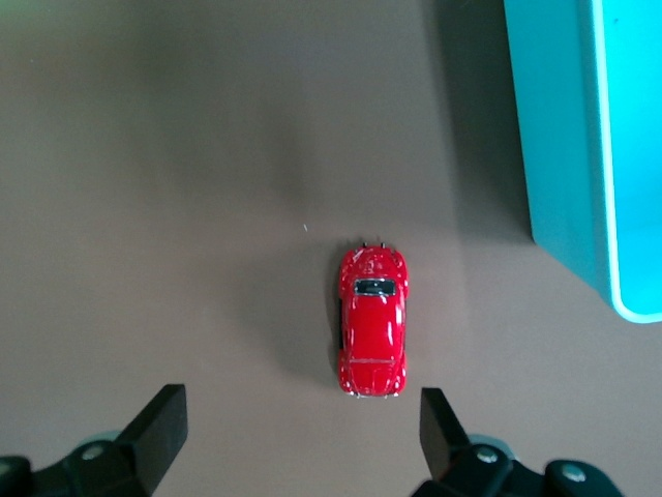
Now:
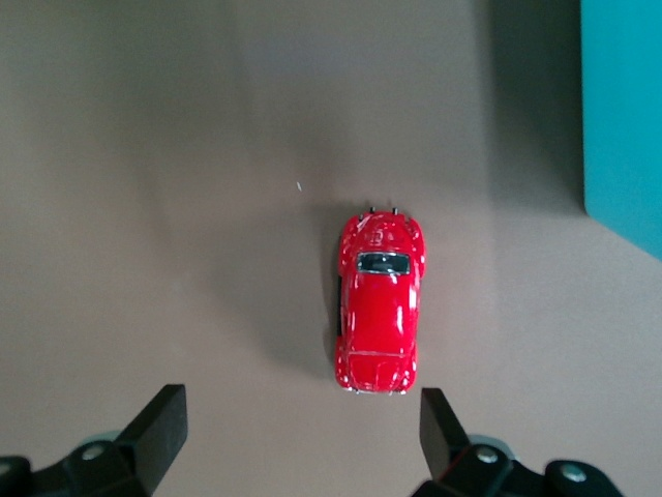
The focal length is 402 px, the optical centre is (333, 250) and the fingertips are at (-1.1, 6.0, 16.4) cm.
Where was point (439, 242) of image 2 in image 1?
[419, 269]
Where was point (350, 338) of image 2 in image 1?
[350, 349]
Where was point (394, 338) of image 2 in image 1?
[386, 347]
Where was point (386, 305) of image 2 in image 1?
[378, 321]
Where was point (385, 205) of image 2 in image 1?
[375, 241]
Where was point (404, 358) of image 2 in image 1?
[395, 365]
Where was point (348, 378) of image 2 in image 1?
[349, 383]
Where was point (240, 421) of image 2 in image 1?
[256, 426]
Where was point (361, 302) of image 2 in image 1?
[358, 319]
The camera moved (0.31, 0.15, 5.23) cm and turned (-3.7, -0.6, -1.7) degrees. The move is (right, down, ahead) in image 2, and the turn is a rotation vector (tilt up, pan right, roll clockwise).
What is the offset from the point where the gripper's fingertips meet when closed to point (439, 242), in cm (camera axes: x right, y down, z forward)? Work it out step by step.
Match in image 1: (419, 269)
Lens distortion: small
With the camera's turn undone = (419, 269) rotated by (3.7, 0.6, 1.7) degrees = (423, 246)
Disparity in x = 423 - 439 = -16 px
Pixels from centre = 423 - 333 = 90 px
Depth = (focal length · move right - pixels from centre · move ahead) / disparity = (402 · 0.31 - 90 · 5.23) / (-16) = (124.62 - 470.7) / (-16) = -346.08 / (-16) = 21.6 cm
Right of the camera = (x - centre x) · depth / focal length = (439 - 333) · 21.6 / 402 = 5.7 cm
Down from the camera = (y - centre y) · depth / focal length = (242 - 250) · 21.6 / 402 = -0.4 cm
From the fingertips = (right, down, depth) - fingertips = (5.7, -0.4, 21.6) - (-1.1, 6.0, 16.4) = (6.8, -6.4, 5.2) cm
Would the fingertips close on that exact spot? no
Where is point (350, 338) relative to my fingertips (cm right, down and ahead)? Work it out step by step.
Match in image 1: (350, 349)
Lens distortion: small, but the shift is too small to rely on once the turn is undone
Depth by eye ≈ 20.7 cm
Right of the camera = (x - centre x) · depth / focal length = (350 - 333) · 20.7 / 402 = 0.9 cm
Down from the camera = (y - centre y) · depth / focal length = (338 - 250) · 20.7 / 402 = 4.5 cm
From the fingertips = (right, down, depth) - fingertips = (0.9, 4.5, 20.7) - (-1.1, 6.0, 16.4) = (2.0, -1.5, 4.3) cm
Would the fingertips close on that exact spot? no
